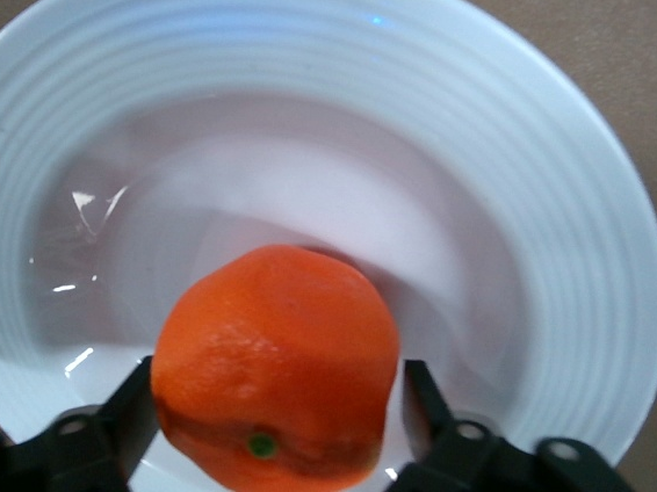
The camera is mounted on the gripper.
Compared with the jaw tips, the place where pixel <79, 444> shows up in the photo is lower.
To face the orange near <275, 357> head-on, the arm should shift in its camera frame up.
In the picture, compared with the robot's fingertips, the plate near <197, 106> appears higher.
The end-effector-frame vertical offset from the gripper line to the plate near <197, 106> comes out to 9.8 cm up.
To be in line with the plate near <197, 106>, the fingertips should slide 2.5 cm left.
